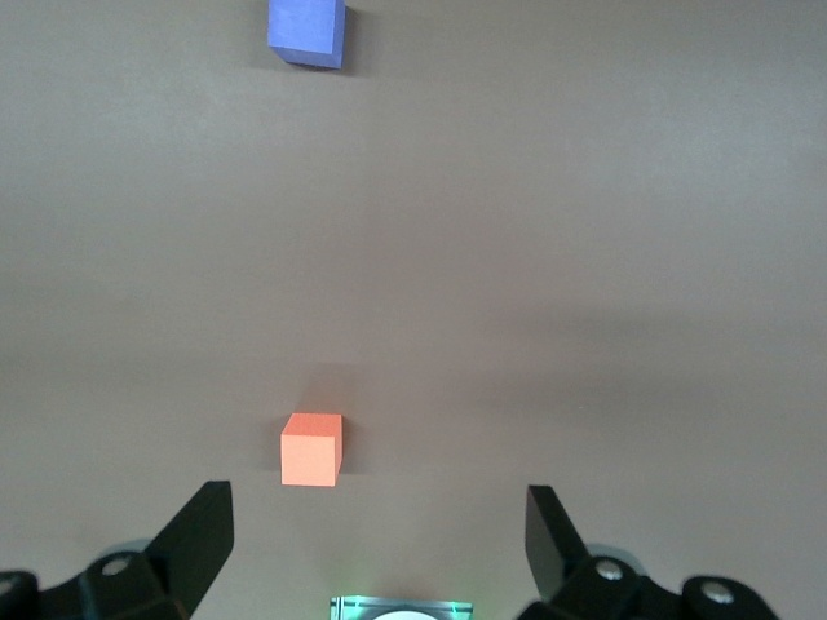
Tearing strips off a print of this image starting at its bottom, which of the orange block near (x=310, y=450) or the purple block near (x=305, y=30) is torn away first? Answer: the orange block
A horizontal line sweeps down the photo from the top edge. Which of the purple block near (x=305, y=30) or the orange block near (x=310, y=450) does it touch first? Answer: the purple block
